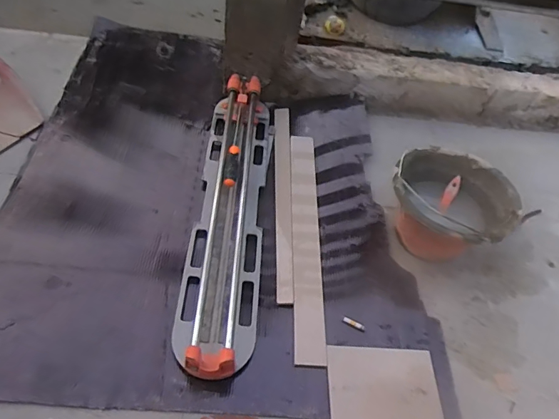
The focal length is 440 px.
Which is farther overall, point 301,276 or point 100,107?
point 100,107

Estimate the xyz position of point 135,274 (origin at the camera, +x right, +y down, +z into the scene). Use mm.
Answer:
(-280, 127, 849)

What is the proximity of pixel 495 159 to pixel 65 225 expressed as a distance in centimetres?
109.4

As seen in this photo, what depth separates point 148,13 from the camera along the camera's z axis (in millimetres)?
1622

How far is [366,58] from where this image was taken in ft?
4.11

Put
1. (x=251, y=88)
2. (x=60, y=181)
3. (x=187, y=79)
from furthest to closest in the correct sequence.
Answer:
(x=187, y=79), (x=251, y=88), (x=60, y=181)

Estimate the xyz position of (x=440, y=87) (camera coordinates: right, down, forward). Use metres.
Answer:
(0.455, -0.346, 1.252)

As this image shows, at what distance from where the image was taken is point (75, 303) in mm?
792

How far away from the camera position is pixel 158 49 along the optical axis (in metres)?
1.34

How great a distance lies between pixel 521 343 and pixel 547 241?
0.31 metres

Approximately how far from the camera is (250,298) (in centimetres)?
83.4

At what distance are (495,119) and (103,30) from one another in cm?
120.5

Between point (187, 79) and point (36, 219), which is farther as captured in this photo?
point (187, 79)

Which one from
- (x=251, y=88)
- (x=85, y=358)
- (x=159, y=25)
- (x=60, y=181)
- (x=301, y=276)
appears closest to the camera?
(x=85, y=358)

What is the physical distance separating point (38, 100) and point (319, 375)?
96.2 centimetres

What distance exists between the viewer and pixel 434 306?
908 mm

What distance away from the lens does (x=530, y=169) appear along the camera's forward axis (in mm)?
1204

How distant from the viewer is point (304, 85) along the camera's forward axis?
1.22m

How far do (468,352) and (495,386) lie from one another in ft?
0.24

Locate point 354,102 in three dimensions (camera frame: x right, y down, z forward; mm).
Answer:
(210, -301, 1245)

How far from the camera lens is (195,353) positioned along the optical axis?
0.69 meters

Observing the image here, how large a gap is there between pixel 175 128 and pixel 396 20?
1.26 meters

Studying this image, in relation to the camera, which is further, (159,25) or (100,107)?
(159,25)
